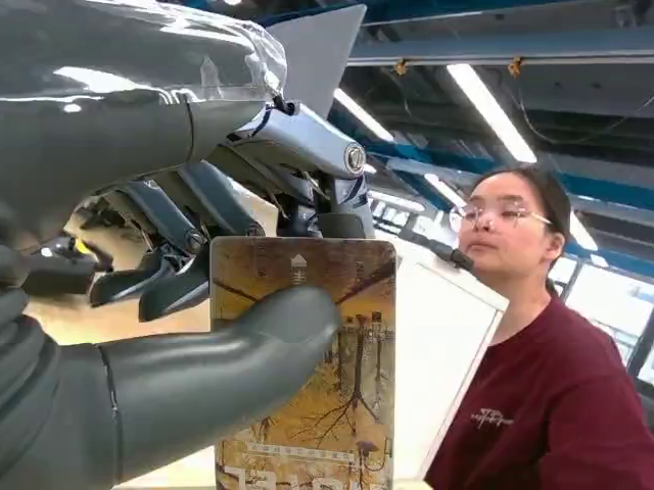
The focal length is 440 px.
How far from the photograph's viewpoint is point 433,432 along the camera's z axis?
1.728 feet

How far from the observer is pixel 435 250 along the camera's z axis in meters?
0.442

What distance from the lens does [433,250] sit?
44.0 centimetres

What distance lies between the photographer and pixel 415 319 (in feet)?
1.463
